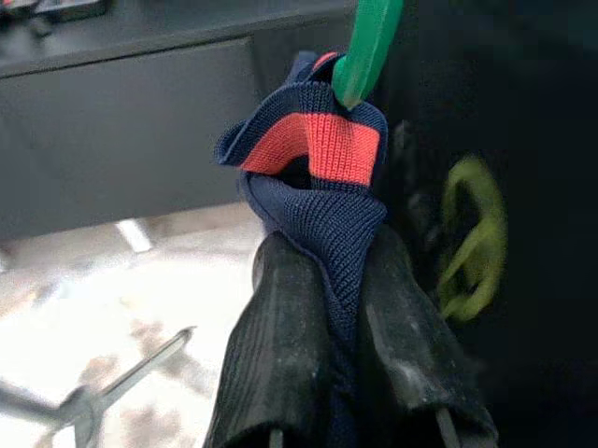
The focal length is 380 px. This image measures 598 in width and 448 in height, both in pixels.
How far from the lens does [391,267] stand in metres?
0.067

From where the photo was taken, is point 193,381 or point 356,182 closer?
point 356,182

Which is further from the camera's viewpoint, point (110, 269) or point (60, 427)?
point (110, 269)

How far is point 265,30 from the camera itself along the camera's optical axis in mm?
531

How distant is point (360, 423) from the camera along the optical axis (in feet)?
0.207

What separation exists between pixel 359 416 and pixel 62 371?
95.6cm

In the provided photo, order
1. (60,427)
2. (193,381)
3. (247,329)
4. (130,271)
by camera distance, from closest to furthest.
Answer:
1. (247,329)
2. (60,427)
3. (193,381)
4. (130,271)

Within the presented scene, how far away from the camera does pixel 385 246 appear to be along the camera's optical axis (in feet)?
0.237

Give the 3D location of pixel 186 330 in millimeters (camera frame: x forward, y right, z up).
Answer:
(839, -260, -239)

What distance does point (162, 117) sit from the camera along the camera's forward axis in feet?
2.000

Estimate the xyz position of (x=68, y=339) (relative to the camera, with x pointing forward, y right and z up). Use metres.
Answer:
(0.852, -0.533, -0.263)

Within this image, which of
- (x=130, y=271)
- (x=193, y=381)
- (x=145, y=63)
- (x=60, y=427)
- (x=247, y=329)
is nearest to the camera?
(x=247, y=329)

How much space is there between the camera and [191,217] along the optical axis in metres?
1.061

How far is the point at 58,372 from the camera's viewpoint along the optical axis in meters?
0.805

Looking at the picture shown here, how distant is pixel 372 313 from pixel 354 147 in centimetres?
3.3

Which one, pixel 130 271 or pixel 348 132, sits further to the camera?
pixel 130 271

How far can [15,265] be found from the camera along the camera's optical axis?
0.989 metres

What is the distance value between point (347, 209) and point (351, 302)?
0.67 inches

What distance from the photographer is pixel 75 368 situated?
2.655ft

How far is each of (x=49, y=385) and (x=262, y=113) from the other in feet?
3.132

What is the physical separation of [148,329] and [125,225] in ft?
0.833

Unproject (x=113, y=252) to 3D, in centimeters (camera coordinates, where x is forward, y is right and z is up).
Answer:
(100.0, -50.4, -7.7)

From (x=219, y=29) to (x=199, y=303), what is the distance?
1.957 ft
